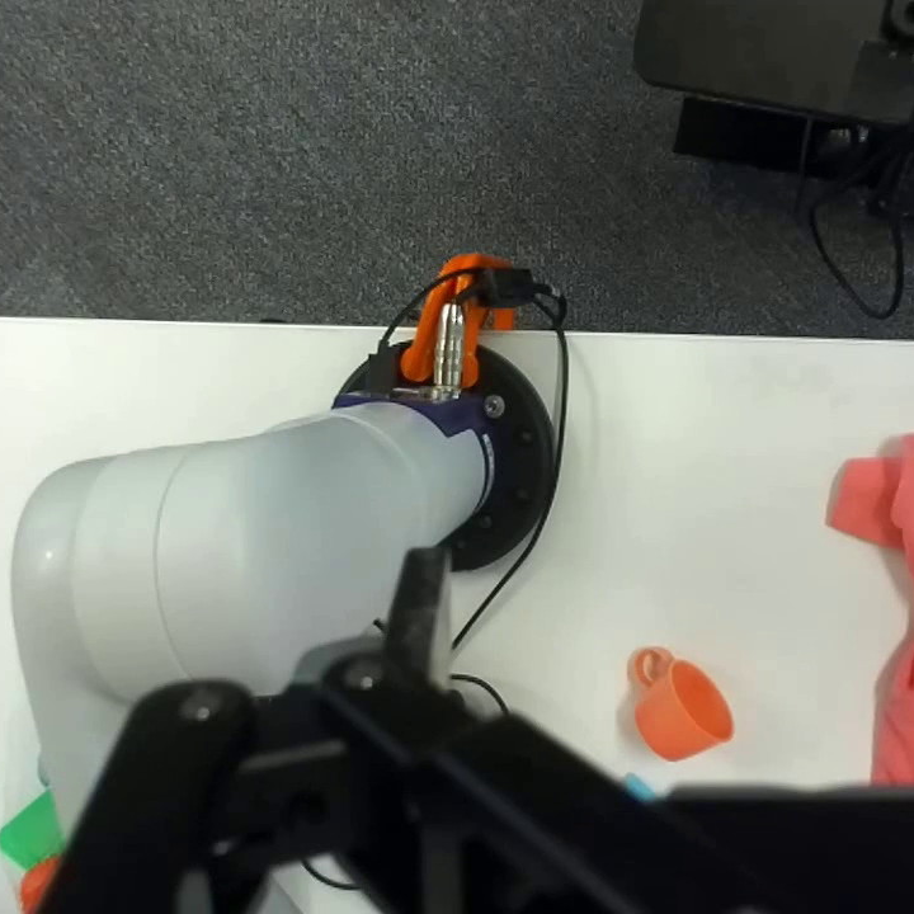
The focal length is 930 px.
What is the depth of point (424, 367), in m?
0.607
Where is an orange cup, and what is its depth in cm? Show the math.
Pixel: (684, 719)
Endpoints: (654, 648), (697, 752)
Size in the image = sqrt((697 - 654)^2 + (752 - 648)^2) = 113 px
Actual size ≈ 7.3 cm
Depth = focal length * actual size / size in the image = 930 * 7.3 / 113 = 60.1 cm
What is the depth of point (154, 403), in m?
0.684
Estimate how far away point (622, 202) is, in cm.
133.8
